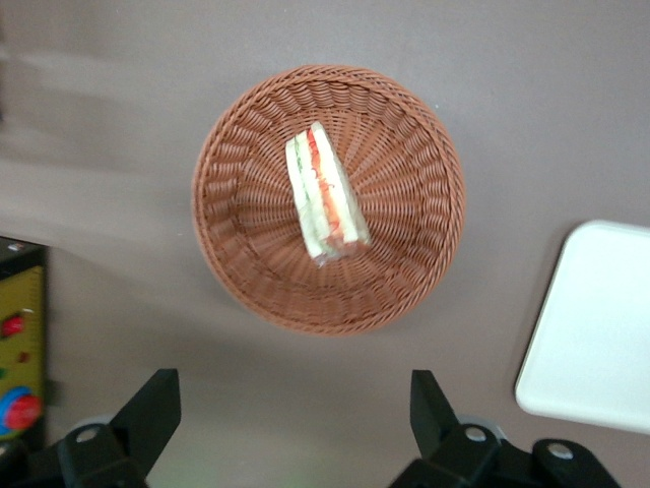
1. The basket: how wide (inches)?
In reality, the basket is 11.4 inches wide.
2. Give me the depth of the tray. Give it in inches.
The picture puts the tray at a depth of 19.8 inches.
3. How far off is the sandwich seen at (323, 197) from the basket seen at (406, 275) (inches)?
Straight-line distance, the basket to the sandwich: 6.1 inches.
